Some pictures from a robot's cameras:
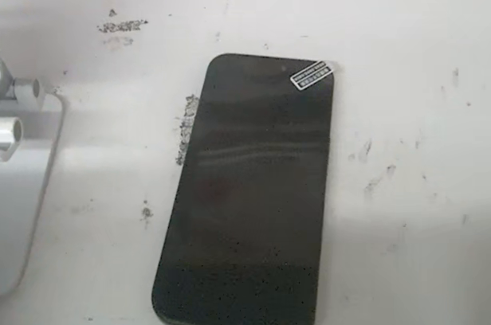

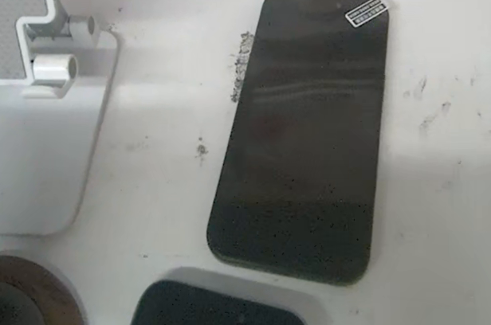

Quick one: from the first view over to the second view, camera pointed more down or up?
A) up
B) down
B
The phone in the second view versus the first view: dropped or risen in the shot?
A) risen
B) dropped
A
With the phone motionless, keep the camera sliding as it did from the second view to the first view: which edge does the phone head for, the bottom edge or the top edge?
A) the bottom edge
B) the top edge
A
